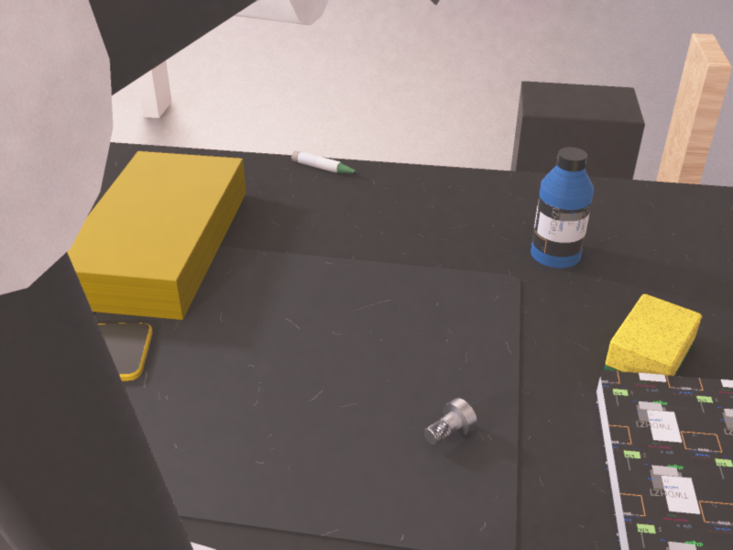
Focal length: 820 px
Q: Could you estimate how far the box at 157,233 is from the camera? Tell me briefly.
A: Roughly 34.4 in from the viewpoint.
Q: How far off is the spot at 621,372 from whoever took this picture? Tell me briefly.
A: Maybe 29.1 in.
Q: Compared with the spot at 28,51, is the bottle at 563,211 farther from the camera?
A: Yes.
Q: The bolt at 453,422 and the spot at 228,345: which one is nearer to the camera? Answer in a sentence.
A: The nearer one is the bolt at 453,422.
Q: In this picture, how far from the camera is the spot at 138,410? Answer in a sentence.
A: Its depth is about 28.9 in.
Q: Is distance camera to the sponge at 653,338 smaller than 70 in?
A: Yes.
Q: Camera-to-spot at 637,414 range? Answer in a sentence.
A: It's about 27.5 in away.
